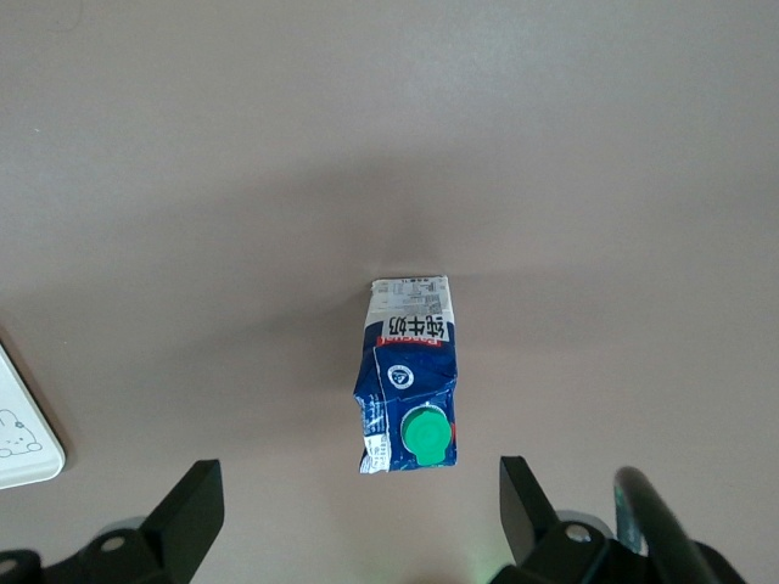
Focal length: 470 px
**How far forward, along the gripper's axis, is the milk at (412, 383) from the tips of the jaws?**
143 mm

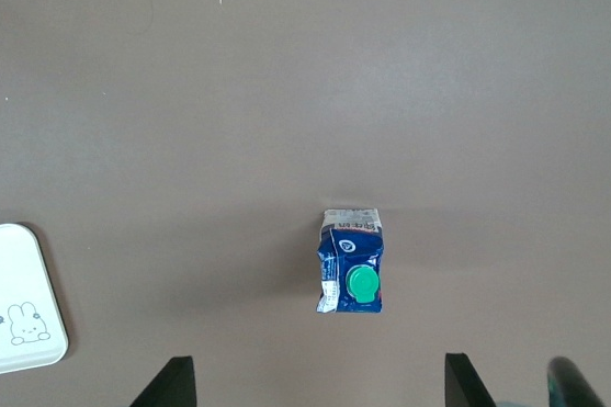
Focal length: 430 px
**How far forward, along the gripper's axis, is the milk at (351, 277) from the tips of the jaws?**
249 mm

